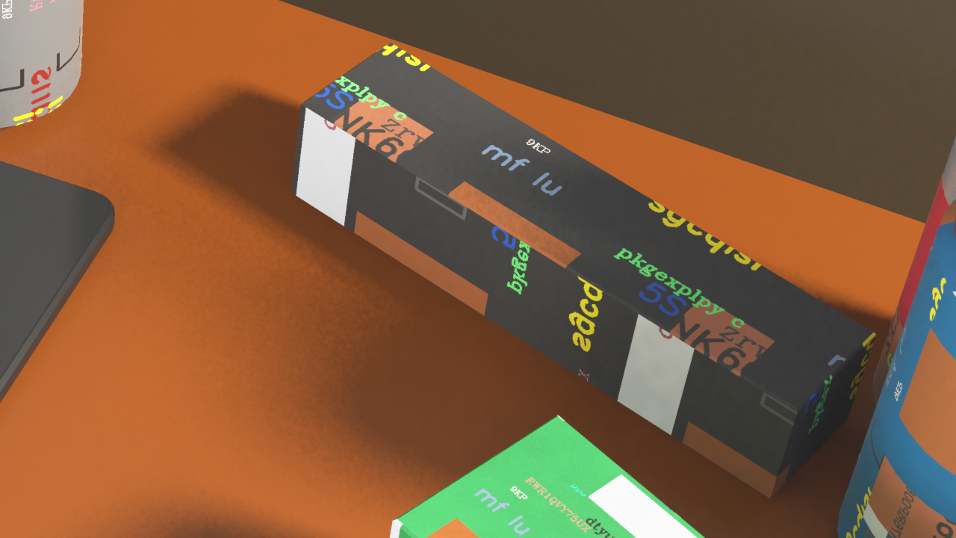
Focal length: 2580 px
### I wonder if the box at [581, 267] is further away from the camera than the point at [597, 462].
Yes.

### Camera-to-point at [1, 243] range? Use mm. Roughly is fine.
823 millimeters.

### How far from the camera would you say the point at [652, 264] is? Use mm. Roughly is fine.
809 millimeters.

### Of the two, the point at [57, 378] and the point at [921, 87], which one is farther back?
The point at [921, 87].

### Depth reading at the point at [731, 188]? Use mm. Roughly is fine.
903 millimeters.

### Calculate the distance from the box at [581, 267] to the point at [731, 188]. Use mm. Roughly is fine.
118 millimeters.

